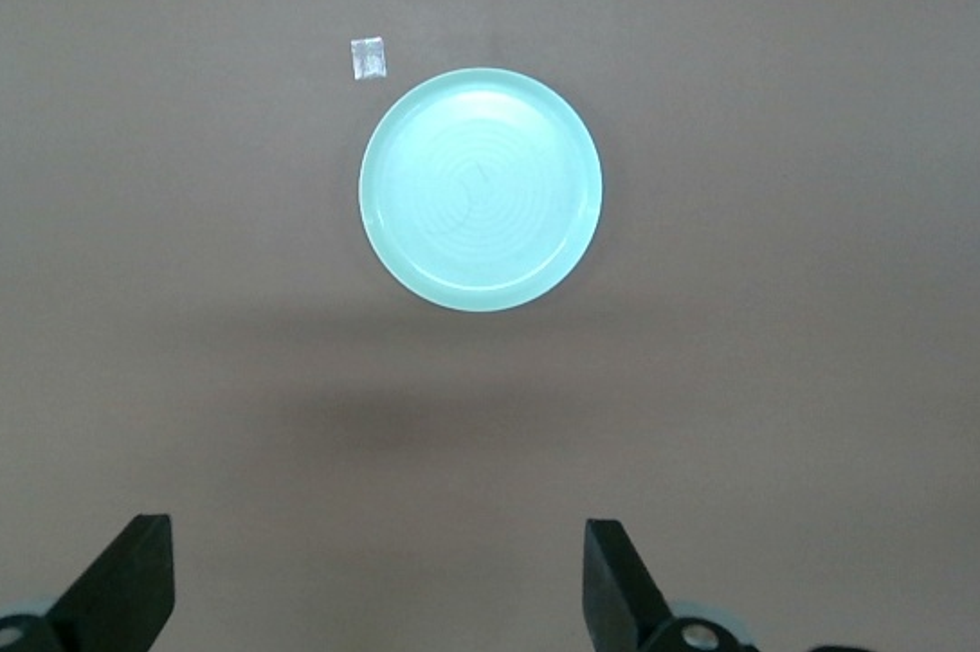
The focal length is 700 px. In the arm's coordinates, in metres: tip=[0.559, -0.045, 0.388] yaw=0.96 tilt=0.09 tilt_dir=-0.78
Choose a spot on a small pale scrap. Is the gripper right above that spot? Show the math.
Small pale scrap: pixel (370, 65)
Where the gripper would land: (419, 264)
Offset right in the picture ≈ -0.034 m
Offset up in the picture ≈ 0.153 m
Picture right, in the arm's axes = (cos(yaw), sin(yaw)) = (cos(0.96), sin(0.96)) = (0.574, 0.819)
Picture up, in the arm's axes = (-sin(yaw), cos(yaw)) = (-0.819, 0.574)
Move = offset right · picture right + offset up · picture up = -0.034 · (0.574, 0.819) + 0.153 · (-0.819, 0.574) = (-0.145, 0.060) m
Goal = tip + move = (0.559, -0.045) + (-0.145, 0.060) = (0.414, 0.015) m
Distance to move = √((-0.145)² + 0.060²) = 0.157 m
Lined up (within 0.02 m)? 0.157 ≥ 0.02, so no
